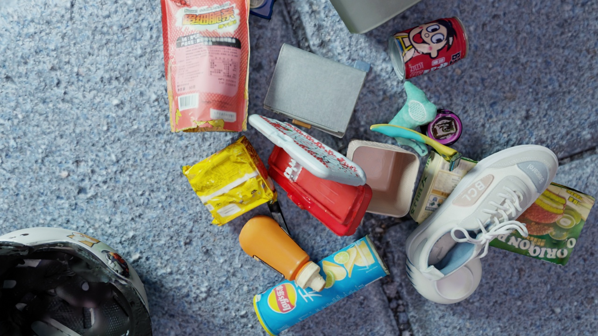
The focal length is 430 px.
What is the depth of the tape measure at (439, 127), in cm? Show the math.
Opposite edges: (421, 126), (453, 143)
Real span ≈ 5.5 cm
Span in pixels = √((453 − 421)² + (143 − 126)²) = 36 px
Depth = focal length × real span / span in pixels = 430 × 5.5 / 36 = 65.7 cm
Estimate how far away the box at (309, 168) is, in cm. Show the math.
Opposite edges: (248, 120), (367, 207)
Real span ≈ 19.6 cm
Span in pixels = √((367 − 248)² + (207 − 120)²) = 147 px
Depth = focal length × real span / span in pixels = 430 × 19.6 / 147 = 57.3 cm
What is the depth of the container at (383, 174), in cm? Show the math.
Opposite edges: (382, 143), (382, 215)
Real span ≈ 10.4 cm
Span in pixels = 215 − 143 = 72 px
Depth = focal length × real span / span in pixels = 430 × 10.4 / 72 = 62.1 cm
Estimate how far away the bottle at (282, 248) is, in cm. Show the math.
Opposite edges: (249, 220), (320, 291)
Real span ≈ 15.2 cm
Span in pixels = √((320 − 249)² + (291 − 220)²) = 100 px
Depth = focal length × real span / span in pixels = 430 × 15.2 / 100 = 65.4 cm
